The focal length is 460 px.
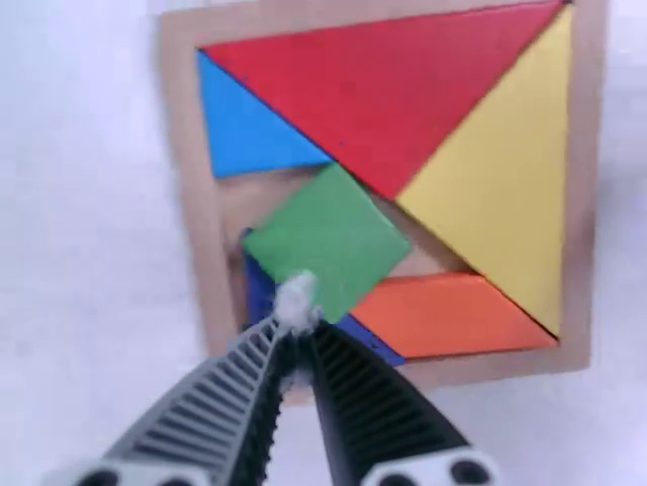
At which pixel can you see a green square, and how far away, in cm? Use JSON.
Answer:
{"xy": [326, 241], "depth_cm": 13.8}

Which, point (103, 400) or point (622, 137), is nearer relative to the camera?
point (622, 137)

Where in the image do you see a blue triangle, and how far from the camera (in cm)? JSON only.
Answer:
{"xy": [243, 132], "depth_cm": 13.3}

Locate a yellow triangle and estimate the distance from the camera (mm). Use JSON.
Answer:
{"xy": [505, 193], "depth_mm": 136}

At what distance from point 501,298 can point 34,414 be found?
0.539 ft

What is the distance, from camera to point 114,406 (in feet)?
0.53

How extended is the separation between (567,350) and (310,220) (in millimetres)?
92

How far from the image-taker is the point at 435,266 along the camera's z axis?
0.15m

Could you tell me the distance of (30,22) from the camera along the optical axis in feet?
0.43

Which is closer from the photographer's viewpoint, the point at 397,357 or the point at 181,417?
the point at 181,417

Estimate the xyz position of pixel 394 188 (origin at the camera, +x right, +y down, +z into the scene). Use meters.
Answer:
(0.021, -0.016, 0.135)

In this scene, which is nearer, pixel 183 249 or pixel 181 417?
pixel 181 417

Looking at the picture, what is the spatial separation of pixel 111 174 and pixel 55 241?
1.16 inches

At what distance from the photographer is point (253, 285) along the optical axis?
0.14 m

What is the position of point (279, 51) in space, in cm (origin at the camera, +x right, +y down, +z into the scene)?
(-1.2, -5.3, 12.8)

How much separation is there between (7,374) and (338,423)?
0.428 ft

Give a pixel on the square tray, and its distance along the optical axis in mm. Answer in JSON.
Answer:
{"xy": [180, 153], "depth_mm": 139}

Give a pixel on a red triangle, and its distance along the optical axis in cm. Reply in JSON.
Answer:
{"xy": [404, 91], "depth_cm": 12.9}

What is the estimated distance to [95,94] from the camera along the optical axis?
5.39 inches

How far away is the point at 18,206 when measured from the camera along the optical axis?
0.14m

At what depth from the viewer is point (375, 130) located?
0.432 ft

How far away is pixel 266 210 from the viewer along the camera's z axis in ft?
0.47
